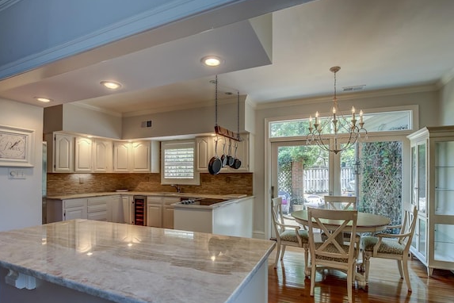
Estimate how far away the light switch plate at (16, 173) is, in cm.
260.9
